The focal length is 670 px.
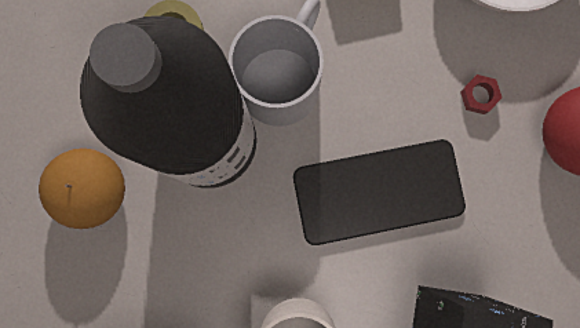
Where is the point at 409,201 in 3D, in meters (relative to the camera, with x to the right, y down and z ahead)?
(0.112, 0.035, 0.612)

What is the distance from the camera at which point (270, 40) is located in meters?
0.600

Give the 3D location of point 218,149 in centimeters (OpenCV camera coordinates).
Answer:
(-4.5, -0.9, 43.2)

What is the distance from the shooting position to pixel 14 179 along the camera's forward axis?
627 millimetres

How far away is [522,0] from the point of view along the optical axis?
24.49 inches

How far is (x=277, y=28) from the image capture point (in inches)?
22.22

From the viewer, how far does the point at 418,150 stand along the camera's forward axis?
0.617 metres

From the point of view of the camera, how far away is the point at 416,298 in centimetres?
60.9

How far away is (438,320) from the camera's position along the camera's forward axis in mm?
509

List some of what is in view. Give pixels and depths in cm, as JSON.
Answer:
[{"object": "phone", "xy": [378, 192], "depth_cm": 61.3}, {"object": "nut", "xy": [491, 90], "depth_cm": 61.9}]

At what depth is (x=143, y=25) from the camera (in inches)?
14.70
